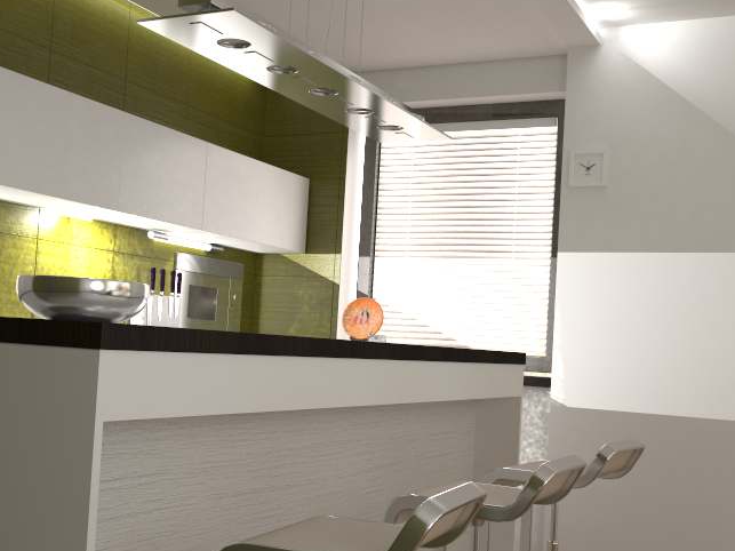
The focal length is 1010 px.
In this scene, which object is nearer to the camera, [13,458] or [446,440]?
[13,458]

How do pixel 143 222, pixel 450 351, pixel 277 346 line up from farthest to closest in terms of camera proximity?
pixel 143 222 → pixel 450 351 → pixel 277 346

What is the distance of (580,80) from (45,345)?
12.3ft

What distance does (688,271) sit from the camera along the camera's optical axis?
485cm

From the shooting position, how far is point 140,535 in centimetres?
240

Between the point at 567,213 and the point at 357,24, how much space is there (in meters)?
1.39

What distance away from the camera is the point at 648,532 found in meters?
4.82

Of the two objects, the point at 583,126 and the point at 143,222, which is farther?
the point at 583,126

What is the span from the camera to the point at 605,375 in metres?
4.97

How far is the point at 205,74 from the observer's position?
5.45 meters

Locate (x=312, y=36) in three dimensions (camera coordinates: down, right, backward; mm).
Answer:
(-1208, -279, -5146)

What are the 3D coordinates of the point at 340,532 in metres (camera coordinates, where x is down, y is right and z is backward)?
(0.52, -0.06, -2.03)

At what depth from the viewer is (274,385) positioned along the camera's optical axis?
2.57 metres

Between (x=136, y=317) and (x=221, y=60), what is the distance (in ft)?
6.35

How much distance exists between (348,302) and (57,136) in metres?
2.31

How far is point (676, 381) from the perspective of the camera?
190 inches

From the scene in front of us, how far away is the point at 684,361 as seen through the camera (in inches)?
190

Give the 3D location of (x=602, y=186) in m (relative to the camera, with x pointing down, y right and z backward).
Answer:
(-0.43, 1.14, -5.05)

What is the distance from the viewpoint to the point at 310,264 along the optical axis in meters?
5.81

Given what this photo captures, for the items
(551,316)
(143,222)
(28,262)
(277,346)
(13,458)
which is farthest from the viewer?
(551,316)

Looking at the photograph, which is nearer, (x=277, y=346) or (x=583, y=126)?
(x=277, y=346)

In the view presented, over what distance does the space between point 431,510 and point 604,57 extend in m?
3.80

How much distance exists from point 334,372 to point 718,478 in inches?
101
